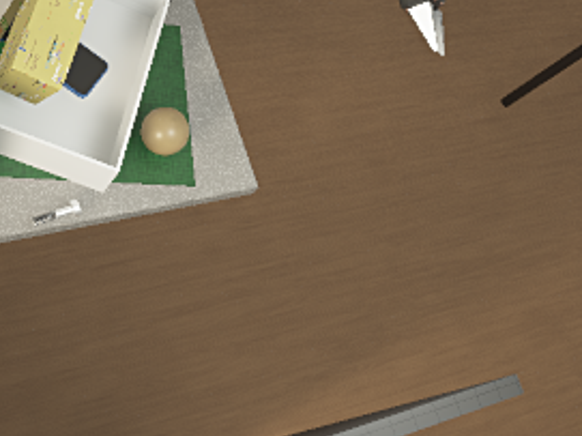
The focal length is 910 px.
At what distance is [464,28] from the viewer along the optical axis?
2.561m

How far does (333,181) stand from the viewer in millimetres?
2193

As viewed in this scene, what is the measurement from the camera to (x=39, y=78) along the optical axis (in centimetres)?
106.1

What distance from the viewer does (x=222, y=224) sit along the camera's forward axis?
2.020 metres

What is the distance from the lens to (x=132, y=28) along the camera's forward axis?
1310 mm

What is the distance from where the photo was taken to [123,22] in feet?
4.287
